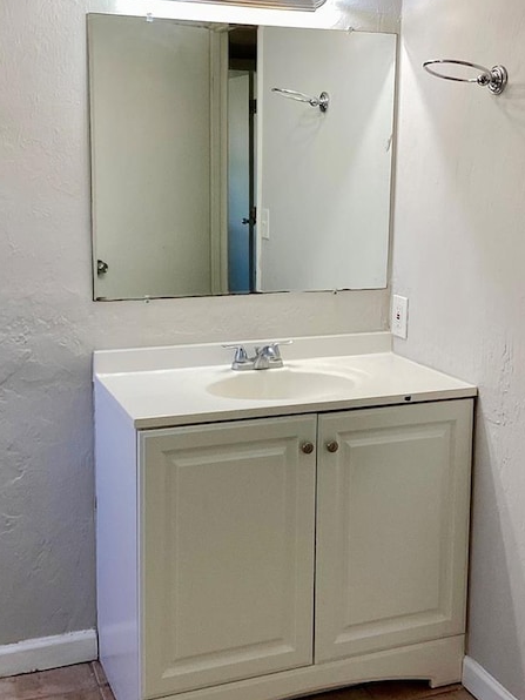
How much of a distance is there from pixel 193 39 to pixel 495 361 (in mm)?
1158

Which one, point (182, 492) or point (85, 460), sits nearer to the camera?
point (182, 492)

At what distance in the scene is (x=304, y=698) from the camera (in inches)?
95.1

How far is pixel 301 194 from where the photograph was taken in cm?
260

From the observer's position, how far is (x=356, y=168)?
104 inches

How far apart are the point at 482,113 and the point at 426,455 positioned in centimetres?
87

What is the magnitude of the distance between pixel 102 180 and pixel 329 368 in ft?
2.70

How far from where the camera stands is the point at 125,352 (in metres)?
2.46

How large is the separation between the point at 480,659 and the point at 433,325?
2.90ft

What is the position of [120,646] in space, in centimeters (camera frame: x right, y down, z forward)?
(-36, 74, 231)

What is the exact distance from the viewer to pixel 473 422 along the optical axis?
2.37 meters

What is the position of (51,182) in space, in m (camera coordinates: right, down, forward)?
(-0.55, -0.44, 2.33)

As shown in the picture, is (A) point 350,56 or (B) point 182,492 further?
(A) point 350,56

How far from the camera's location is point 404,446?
2.30 metres

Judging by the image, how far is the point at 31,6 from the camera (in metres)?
2.23

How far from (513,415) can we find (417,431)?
243 millimetres

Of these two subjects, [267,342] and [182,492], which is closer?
[182,492]

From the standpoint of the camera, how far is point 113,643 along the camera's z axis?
238 cm

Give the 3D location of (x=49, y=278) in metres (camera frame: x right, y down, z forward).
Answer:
(-0.56, -0.19, 2.37)

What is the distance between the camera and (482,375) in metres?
2.32

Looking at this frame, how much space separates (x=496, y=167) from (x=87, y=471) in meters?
1.34
